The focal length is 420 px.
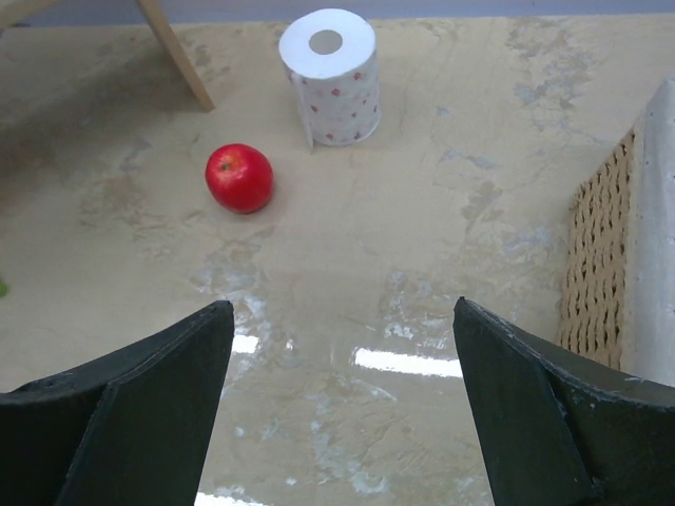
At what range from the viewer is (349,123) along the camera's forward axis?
50.0cm

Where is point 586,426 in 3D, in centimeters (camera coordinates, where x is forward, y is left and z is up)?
(6.7, -3.9, -2.7)

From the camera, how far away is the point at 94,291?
0.50 meters

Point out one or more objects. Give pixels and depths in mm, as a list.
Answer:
- red apple [239,177]: 455 mm

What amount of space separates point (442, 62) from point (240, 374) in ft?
1.59

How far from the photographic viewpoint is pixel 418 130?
0.53 meters

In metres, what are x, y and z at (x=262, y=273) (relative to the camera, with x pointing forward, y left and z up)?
(0.478, 0.097, -0.016)

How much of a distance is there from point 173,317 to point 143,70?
1.367 ft

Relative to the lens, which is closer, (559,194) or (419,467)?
(419,467)

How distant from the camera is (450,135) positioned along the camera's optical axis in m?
0.52

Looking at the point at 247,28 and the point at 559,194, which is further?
the point at 247,28

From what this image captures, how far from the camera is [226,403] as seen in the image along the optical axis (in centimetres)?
42.7

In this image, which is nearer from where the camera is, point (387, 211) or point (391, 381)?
point (391, 381)

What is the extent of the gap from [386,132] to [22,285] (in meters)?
0.50

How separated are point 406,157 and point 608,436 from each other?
1.583 ft

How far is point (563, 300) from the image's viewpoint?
1.369ft

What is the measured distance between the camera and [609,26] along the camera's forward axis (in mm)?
564

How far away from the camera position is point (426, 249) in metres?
0.47
